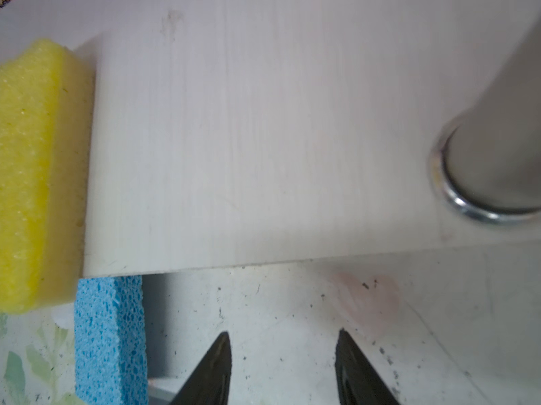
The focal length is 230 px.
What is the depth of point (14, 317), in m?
0.235
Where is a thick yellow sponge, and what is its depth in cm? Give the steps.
Location: (31, 102)
Edges: (15, 312), (33, 43)
Size in the image = sqrt((33 - 15)^2 + (312 - 43)^2) = 270 px
Actual size: about 12.0 cm
Depth = focal length * actual size / size in the image = 230 * 12.0 / 270 = 10.2 cm
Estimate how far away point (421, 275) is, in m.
0.120
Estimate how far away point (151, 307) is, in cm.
17.2
